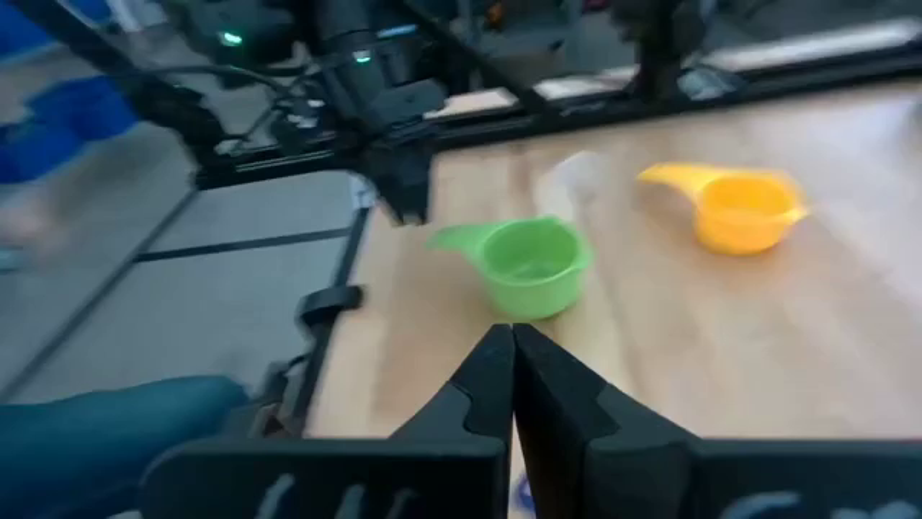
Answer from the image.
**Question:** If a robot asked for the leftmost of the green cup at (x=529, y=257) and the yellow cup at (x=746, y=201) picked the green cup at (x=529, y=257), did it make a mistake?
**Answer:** No

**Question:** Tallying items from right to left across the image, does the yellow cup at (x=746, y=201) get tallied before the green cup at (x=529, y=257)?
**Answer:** Yes

